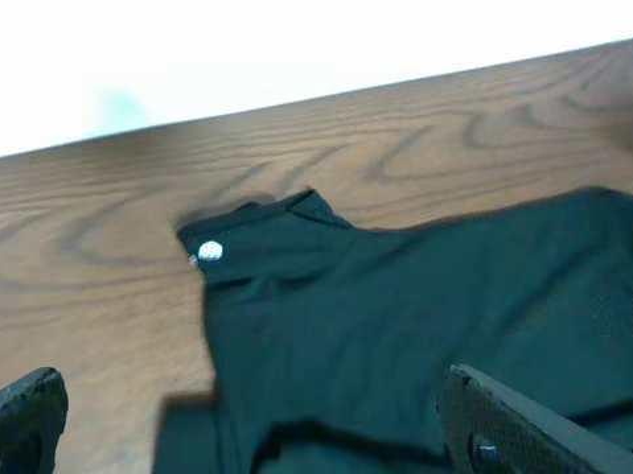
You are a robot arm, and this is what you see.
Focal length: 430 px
If we moved the black fabric seen at (522, 291) instead of the camera, which way sideways would it need to go to be horizontally centred in the photo?
A) left B) right
A) left
To sit in the horizontal centre of the image, should the small white round logo seen at (212, 248) move right or left?
A) left B) right
B) right
